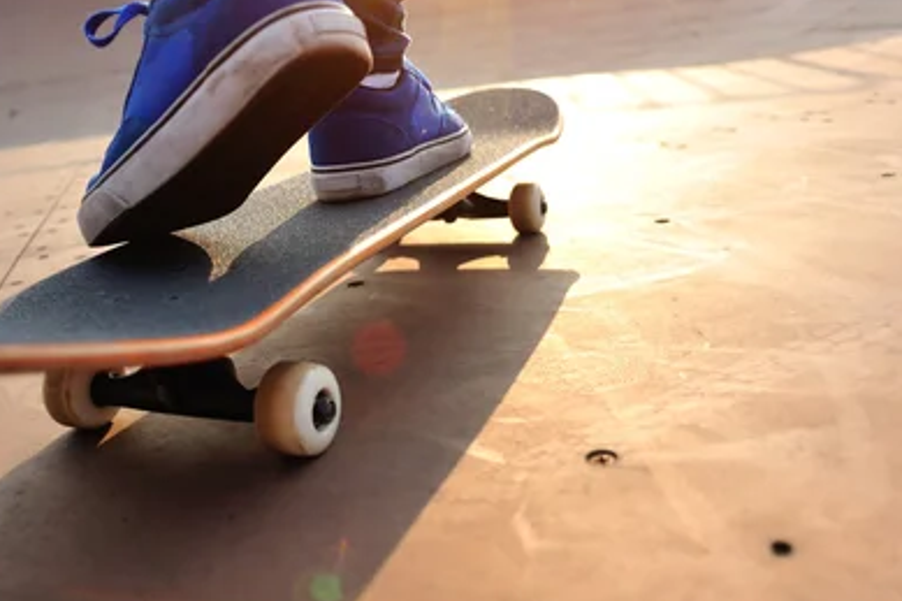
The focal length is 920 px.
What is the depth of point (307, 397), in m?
0.57
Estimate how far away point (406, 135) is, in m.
0.87
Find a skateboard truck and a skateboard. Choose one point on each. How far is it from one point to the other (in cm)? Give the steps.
Skateboard truck: at (209, 395), depth ≈ 60.3 cm
Skateboard: at (209, 298), depth ≈ 58.8 cm
Difference across the image ≈ 6.5 cm
Depth difference = 60.3 − 58.8 = 1.5 cm
Distance = √(difference across the image² + depth difference²) = √(6.5² + 1.5²) = 6.7 cm
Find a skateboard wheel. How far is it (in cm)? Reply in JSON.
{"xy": [297, 409], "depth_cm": 56.5}
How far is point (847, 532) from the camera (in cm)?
46.4
